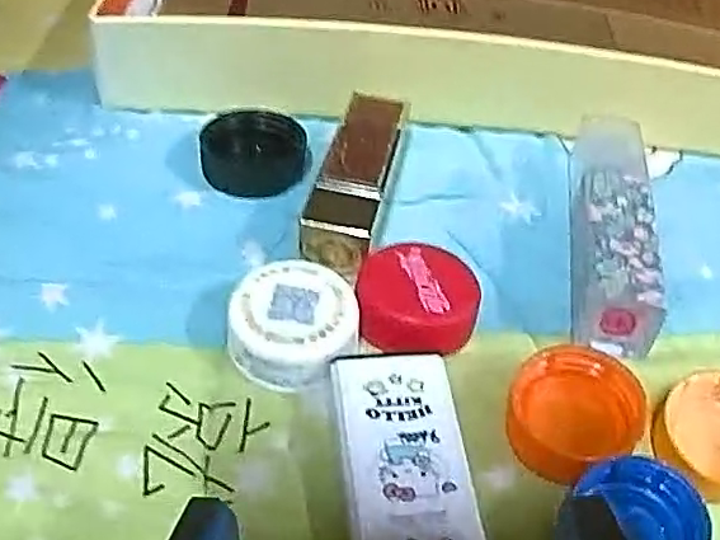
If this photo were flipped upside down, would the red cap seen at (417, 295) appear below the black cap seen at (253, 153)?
no
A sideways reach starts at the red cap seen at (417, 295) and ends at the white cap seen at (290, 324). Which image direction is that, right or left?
left
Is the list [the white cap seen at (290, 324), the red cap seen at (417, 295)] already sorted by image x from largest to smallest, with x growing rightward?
no
